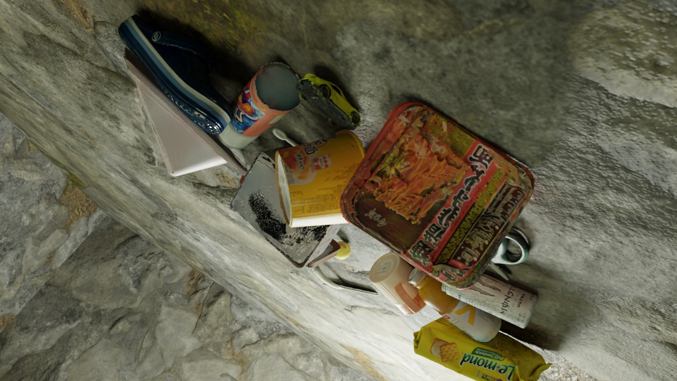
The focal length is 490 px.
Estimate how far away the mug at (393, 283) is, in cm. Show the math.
Opposite edges: (375, 261), (424, 306)
True span across the view ≈ 13.3 cm
Span in the image = √((424 - 375)² + (306 - 261)²) = 67 px
Depth = focal length × true span / span in the image = 490 × 13.3 / 67 = 97.3 cm
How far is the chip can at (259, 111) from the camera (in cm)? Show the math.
Opposite edges: (294, 71), (222, 143)
True span across the view ≈ 15.3 cm
Span in the image = √((294 - 222)² + (143 - 71)²) = 102 px
Depth = focal length × true span / span in the image = 490 × 15.3 / 102 = 73.5 cm
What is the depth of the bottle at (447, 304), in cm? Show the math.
Opposite edges: (407, 278), (497, 333)
True span across the view ≈ 19.9 cm
Span in the image = √((497 - 407)² + (333 - 278)²) = 105 px
Depth = focal length × true span / span in the image = 490 × 19.9 / 105 = 92.9 cm
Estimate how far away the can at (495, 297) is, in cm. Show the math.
Opposite edges: (442, 283), (529, 321)
True span across the view ≈ 15.9 cm
Span in the image = √((529 - 442)² + (321 - 283)²) = 95 px
Depth = focal length × true span / span in the image = 490 × 15.9 / 95 = 82.0 cm
